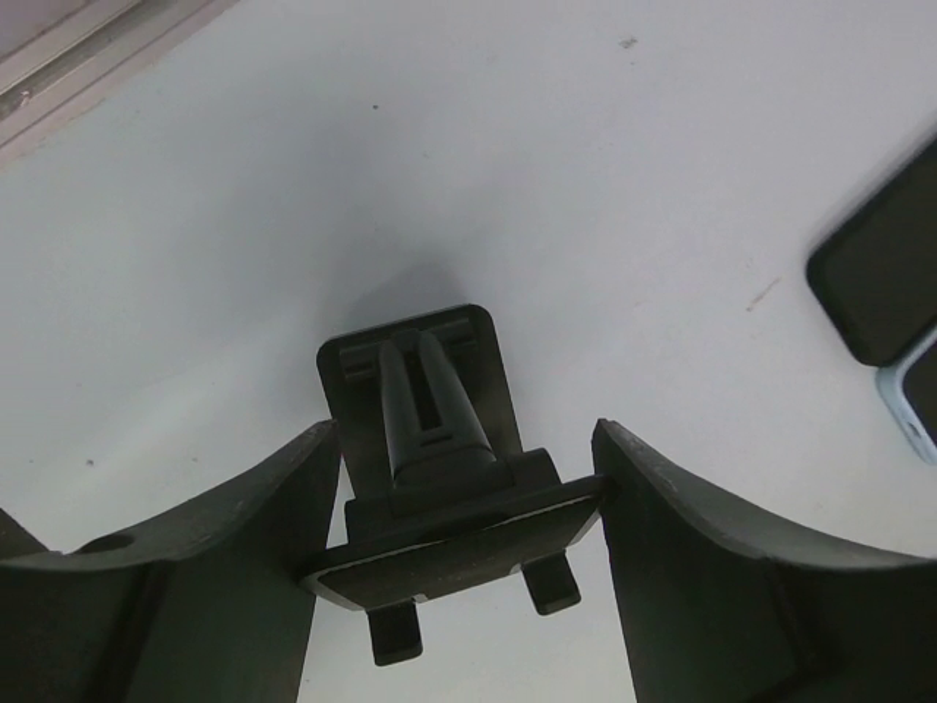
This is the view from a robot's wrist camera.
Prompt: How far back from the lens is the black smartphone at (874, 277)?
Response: about 29.9 cm

